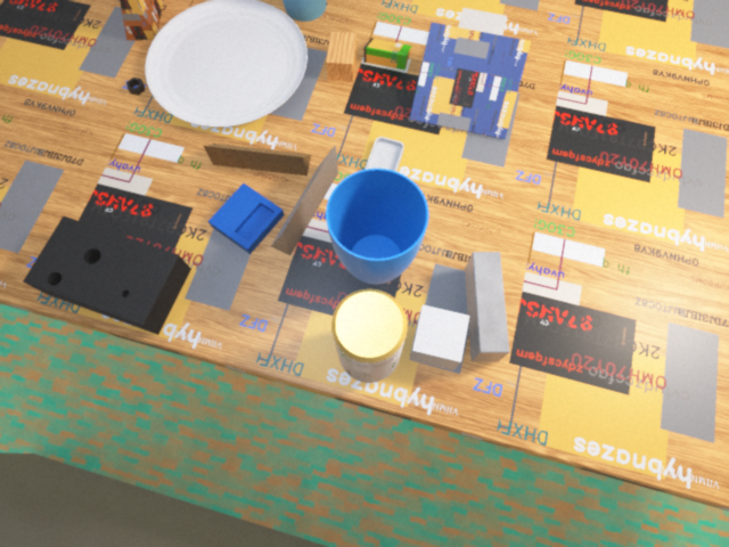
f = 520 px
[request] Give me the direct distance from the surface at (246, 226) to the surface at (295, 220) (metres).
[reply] 0.074 meters
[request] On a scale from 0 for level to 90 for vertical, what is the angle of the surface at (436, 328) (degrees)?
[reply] 0 deg
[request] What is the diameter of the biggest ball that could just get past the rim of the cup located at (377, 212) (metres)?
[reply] 0.092 meters
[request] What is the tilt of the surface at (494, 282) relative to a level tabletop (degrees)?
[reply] 0 deg
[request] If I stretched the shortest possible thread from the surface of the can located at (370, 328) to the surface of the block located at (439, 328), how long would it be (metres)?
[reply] 0.011 meters
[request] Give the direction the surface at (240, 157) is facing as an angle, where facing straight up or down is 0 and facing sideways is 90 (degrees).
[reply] 90 deg
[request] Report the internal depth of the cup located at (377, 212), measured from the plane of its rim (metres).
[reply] 0.114 meters
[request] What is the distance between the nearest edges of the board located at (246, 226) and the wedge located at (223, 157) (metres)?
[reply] 0.027 meters
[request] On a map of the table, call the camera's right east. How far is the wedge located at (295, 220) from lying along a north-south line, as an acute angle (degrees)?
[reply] 27 deg
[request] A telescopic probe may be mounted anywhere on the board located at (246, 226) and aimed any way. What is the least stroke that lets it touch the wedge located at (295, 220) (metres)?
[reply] 0.005 meters
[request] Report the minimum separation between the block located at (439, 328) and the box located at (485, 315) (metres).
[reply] 0.008 meters
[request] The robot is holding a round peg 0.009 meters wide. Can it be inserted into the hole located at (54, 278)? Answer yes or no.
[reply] yes
